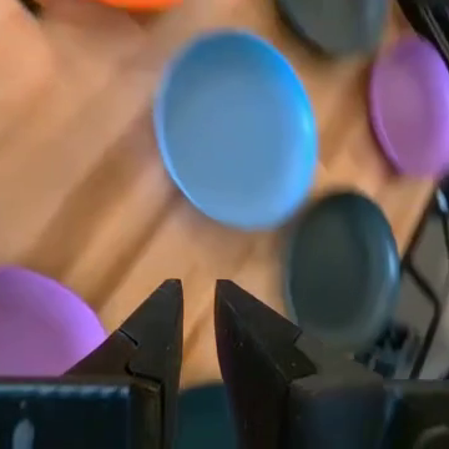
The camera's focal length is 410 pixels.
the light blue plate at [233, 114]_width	20 centimeters.
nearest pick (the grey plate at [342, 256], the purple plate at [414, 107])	The grey plate.
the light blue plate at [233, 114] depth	43 centimeters.
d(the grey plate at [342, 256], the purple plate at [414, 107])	27 centimeters.
